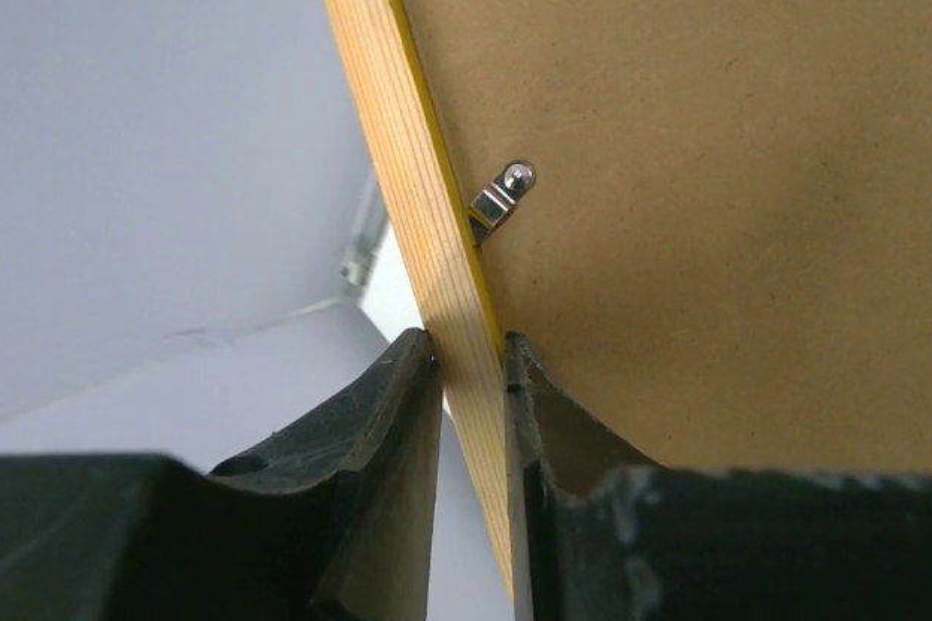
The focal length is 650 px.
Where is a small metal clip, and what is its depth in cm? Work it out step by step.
Location: (492, 206)
Edge pixels: (471, 227), (532, 166)
Apparent size = sqrt((532 - 471)**2 + (227 - 166)**2) = 86 px
Physical size ~ 1.9 cm
Distance = focal length * physical size / apparent size = 650 * 1.9 / 86 = 14.4 cm
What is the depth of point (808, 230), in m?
0.139
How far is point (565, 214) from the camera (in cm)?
14.3
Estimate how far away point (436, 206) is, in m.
0.135
